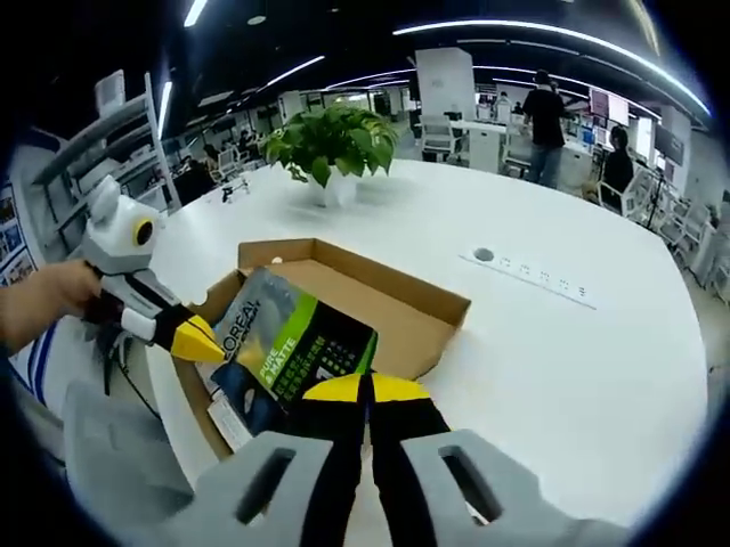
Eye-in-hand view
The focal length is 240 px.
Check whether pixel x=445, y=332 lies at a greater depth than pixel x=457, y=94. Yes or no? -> no
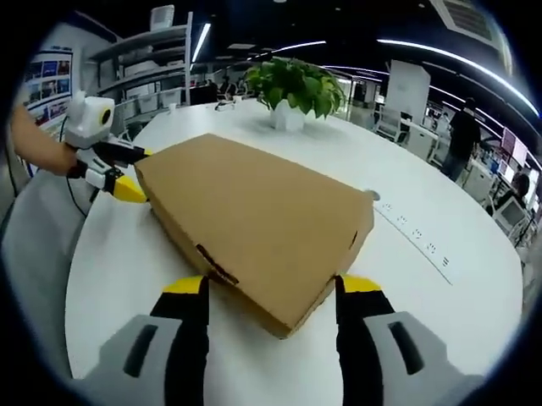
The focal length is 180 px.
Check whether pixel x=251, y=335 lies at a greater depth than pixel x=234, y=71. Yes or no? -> no
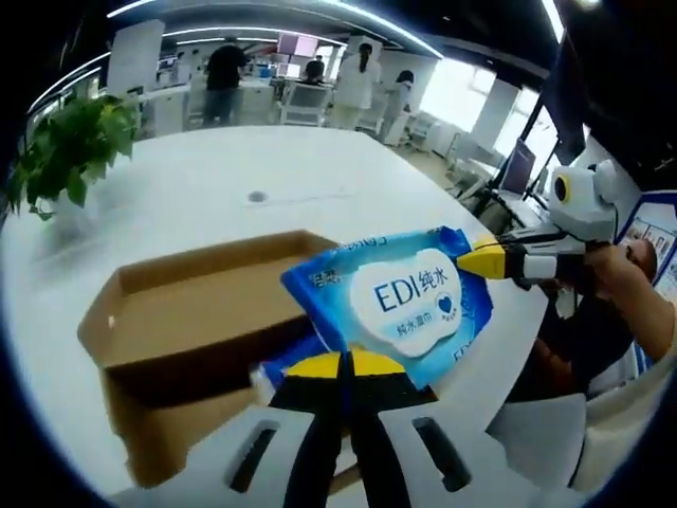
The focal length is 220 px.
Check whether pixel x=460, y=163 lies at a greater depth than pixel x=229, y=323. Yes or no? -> yes
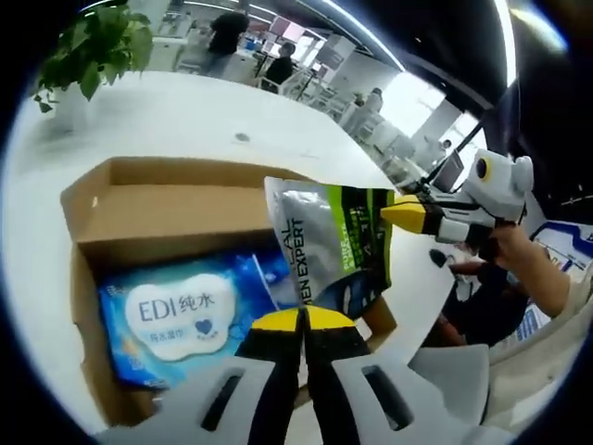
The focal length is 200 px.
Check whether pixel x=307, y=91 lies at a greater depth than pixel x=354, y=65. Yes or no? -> no
